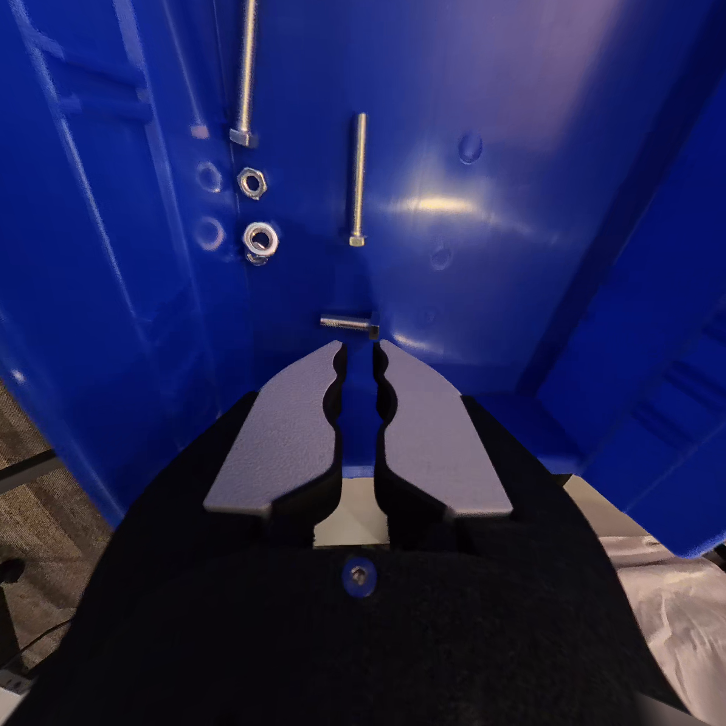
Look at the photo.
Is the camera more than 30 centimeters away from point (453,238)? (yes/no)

no

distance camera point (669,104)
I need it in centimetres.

~11.9 centimeters

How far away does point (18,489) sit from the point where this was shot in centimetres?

~129.8 centimeters

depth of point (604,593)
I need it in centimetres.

~5.2 centimeters

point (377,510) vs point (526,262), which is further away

point (377,510)

